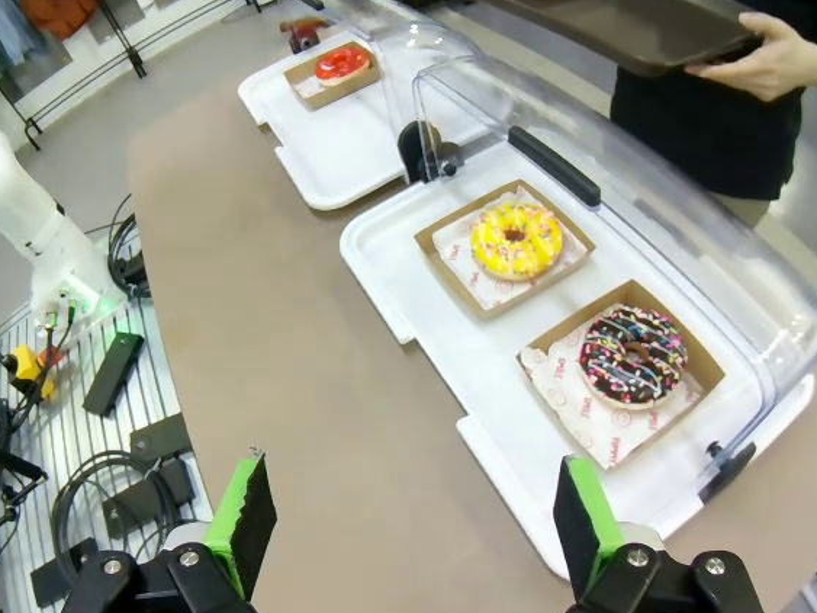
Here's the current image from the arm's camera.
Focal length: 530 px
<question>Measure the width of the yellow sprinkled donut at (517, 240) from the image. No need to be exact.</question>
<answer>The true width of the yellow sprinkled donut at (517, 240) is 4 inches.</answer>
